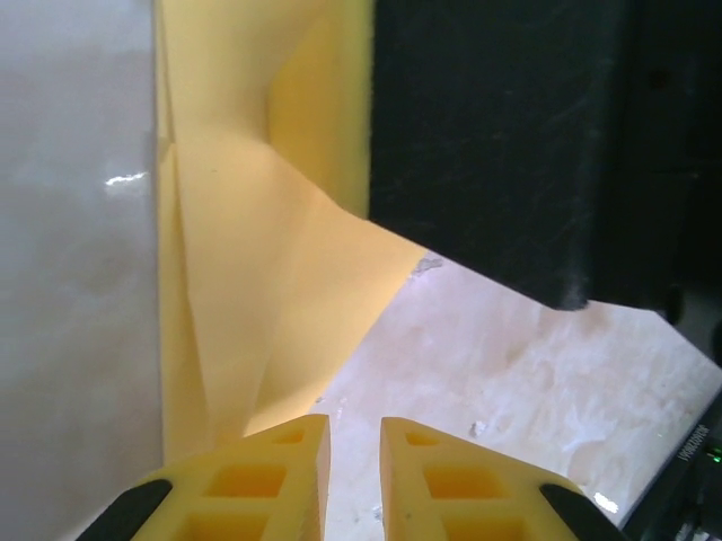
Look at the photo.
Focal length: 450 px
what depth is point x=170, y=211 at
Tell me briefly.
Answer:
3.5 inches from the camera.
What distance is point x=359, y=513 from the camera at? Tell me briefly.
Answer:
Somewhere near 5.2 inches.
camera-to-point x=130, y=379 minus camera-to-point x=346, y=127? Answer in a sentence.
Answer:
Point x=130, y=379 is 1.0 inches farther back.
whats closer to the camera point x=117, y=392 or point x=493, y=384
Tell me briefly.
Answer:
Point x=117, y=392.
I need to know: is point x=210, y=233 over 1.8 inches from the camera? Yes or no?
Answer:
yes
